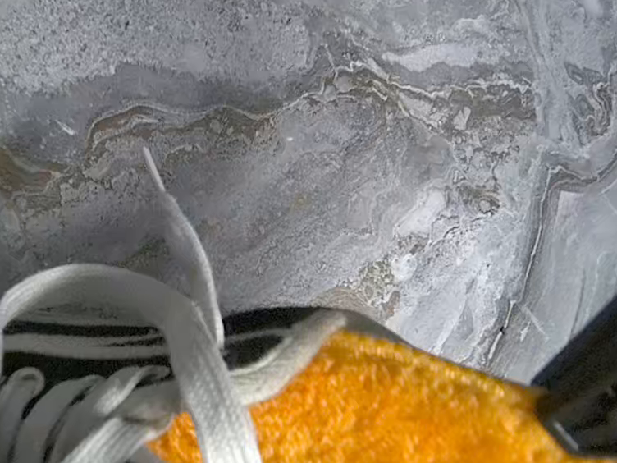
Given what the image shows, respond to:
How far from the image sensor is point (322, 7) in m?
0.281

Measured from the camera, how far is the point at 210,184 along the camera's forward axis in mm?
227

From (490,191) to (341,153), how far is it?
0.098m

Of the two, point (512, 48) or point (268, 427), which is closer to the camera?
point (268, 427)

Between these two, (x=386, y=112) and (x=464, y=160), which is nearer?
(x=386, y=112)

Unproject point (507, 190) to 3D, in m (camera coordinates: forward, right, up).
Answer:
(0.336, 0.102, 0.019)

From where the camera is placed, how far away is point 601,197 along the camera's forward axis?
1.271 ft

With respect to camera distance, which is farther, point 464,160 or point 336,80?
point 464,160

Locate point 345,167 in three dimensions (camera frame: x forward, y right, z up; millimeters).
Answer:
(271, 14, 27)

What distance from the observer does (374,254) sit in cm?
27.2

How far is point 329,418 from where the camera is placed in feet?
0.445

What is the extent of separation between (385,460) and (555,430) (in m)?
0.042

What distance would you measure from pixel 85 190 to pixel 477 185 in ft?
0.693

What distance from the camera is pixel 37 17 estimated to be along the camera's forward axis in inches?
7.70

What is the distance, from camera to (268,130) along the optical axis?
0.249 m

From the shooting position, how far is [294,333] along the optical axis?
0.451 feet

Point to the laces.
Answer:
(84, 408)

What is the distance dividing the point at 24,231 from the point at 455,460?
0.487 ft
